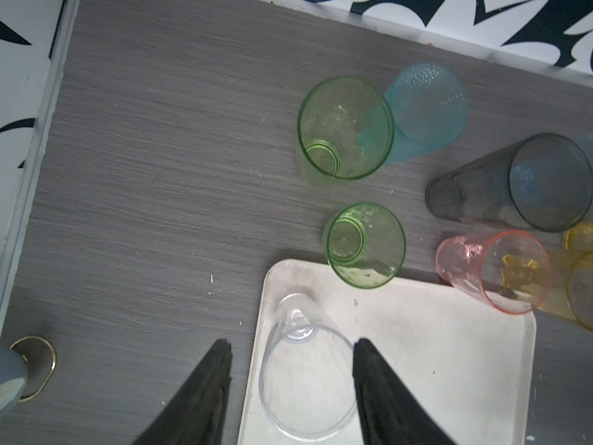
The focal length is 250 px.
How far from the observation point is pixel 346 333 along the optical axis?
0.333 meters

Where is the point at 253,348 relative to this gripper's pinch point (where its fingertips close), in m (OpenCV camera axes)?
(-0.053, 0.106, 0.230)

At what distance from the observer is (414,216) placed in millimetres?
357

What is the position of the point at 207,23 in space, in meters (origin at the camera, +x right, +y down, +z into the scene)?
(-0.124, -0.258, 0.332)

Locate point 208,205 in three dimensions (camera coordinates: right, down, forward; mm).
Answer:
(-117, -21, 328)

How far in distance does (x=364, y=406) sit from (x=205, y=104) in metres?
0.354

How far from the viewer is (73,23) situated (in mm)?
312

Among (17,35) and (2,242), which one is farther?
(2,242)

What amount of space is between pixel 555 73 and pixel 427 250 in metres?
0.317

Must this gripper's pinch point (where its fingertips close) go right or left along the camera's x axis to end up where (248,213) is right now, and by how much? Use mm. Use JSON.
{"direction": "left", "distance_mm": 61}

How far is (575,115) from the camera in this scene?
376 millimetres

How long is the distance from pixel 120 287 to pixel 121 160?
0.513ft

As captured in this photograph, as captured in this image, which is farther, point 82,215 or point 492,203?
point 82,215

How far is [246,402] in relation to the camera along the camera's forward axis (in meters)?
0.324

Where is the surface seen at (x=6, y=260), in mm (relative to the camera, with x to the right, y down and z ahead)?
(-406, 50, 335)

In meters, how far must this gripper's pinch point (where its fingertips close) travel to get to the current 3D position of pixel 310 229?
0.247

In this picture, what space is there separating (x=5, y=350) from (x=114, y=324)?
100mm

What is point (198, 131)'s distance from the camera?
12.94 inches

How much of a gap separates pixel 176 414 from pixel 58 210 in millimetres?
380

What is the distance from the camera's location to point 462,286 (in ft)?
0.986

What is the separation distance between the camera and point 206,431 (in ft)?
0.249

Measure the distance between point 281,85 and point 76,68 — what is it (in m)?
0.274

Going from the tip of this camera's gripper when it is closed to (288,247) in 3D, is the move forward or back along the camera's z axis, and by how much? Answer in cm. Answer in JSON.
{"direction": "forward", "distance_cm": 24.0}

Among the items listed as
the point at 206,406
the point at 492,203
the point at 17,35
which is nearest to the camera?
the point at 206,406

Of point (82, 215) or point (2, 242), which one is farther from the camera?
point (2, 242)

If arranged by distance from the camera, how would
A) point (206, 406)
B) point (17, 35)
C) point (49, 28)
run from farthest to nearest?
point (49, 28)
point (17, 35)
point (206, 406)

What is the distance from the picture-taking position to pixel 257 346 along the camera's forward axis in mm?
327
